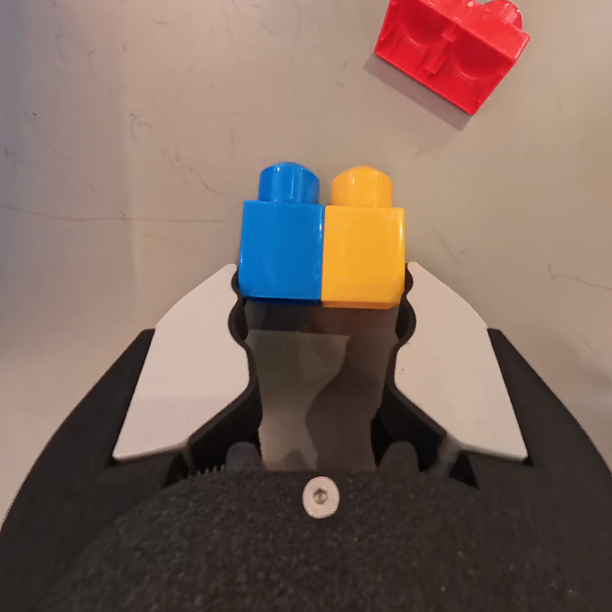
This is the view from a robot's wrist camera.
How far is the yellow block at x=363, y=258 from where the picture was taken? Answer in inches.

That's 4.4 inches.

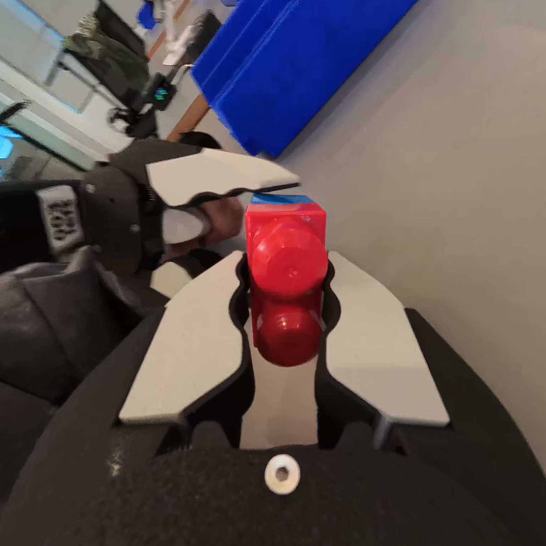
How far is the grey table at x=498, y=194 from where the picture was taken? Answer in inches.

That's 7.4 inches.

